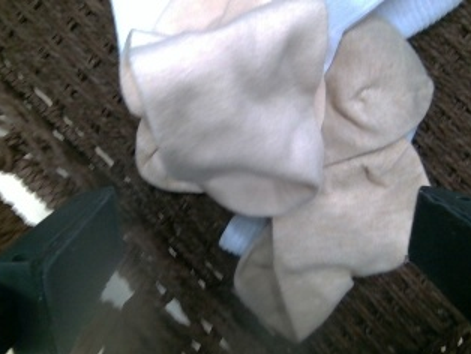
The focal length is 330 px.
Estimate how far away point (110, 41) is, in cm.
19.4
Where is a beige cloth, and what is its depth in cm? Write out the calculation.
Pixel: (338, 240)
Endpoints: (287, 336), (416, 56)
Size in the image = √((416 - 287)² + (336 - 56)²) = 308 px
True size ≈ 15.7 cm
Distance = focal length · true size / size in the image = 330 · 15.7 / 308 = 16.8 cm
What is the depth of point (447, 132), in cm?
18.7
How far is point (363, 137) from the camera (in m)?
0.161
